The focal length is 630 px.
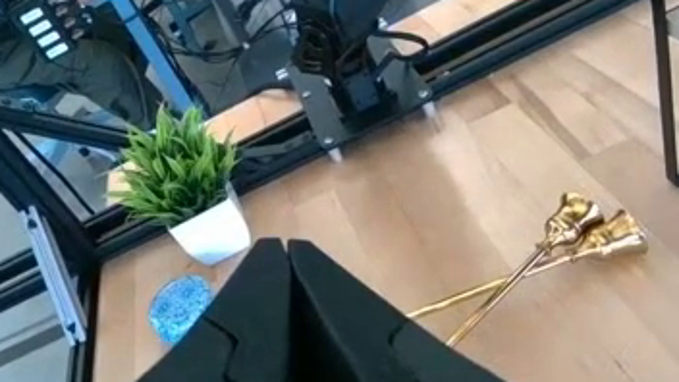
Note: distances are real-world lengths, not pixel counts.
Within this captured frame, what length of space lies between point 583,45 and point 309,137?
284mm

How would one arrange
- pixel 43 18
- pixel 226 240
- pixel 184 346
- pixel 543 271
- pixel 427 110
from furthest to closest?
pixel 43 18 > pixel 427 110 > pixel 226 240 > pixel 543 271 > pixel 184 346

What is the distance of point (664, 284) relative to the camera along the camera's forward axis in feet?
1.484

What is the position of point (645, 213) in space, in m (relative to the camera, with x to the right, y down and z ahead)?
(0.216, 0.015, 0.496)

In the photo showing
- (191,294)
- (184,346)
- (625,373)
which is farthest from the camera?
(191,294)

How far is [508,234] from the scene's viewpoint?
1.726ft

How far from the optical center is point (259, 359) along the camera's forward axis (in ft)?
0.215

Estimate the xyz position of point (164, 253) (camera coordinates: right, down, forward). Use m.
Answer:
(-0.191, 0.069, 0.667)

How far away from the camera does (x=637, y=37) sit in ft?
2.089

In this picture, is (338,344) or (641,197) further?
(641,197)

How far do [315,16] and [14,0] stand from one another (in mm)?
1592

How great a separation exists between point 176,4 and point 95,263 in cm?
245.4

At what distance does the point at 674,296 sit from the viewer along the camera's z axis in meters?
0.444

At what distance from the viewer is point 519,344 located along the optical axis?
455mm

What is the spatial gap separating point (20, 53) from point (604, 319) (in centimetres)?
199.8

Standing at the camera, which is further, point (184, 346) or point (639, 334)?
point (639, 334)

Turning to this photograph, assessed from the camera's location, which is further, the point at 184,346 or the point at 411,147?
the point at 411,147

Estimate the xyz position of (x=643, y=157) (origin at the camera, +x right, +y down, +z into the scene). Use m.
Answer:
(0.231, -0.027, 0.533)

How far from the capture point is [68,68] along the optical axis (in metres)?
2.049

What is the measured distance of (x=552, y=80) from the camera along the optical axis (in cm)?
63.7

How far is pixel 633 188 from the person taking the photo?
51.4 cm

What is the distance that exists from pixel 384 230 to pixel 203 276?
0.186m

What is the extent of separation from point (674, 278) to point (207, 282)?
35.1 centimetres
